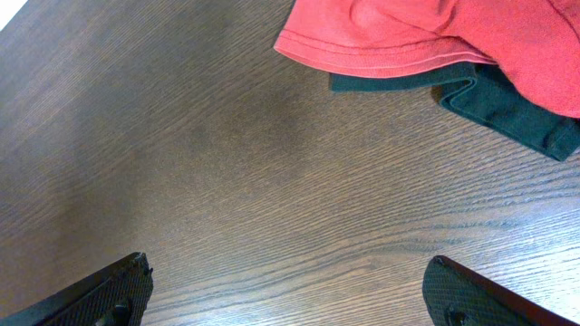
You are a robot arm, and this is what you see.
Q: Compute the x-y correction (tool frame, no approach) needed to point the gripper at the red cloth at pixel (x=381, y=39). Answer in centimeters. Reply in plain English.
A: To center the red cloth at pixel (x=381, y=39) on the tool axis, the gripper moves 6.6 cm right and 6.4 cm up.
Q: Give the lateral move that would center the gripper on the dark green garment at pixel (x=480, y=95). Answer in centimeters. Reply in plain English.
A: Compared with the fingertips, the dark green garment sits off to the side by 12.3 cm right.
Q: In the gripper frame, how far must I translate up or down so I'm aligned with the dark green garment in centimeters? Reply in plain English.
A: For the arm to point straight at the dark green garment, its up/down shift in the gripper's own frame is 3.2 cm up.
Q: How far must the end effector move forward until its tips are level with the dark green garment in centimeters? Reply in plain English.
A: Along the gripper's pointing direction, the dark green garment lies ahead of the fingertips by 11.7 cm.
Q: How far forward of the tool tip is the red cloth at pixel (x=381, y=39), along the tool axis in centimeters? Reply in plain English.
A: For the fingertips to be even with the red cloth at pixel (x=381, y=39), the arm must advance 15.3 cm.
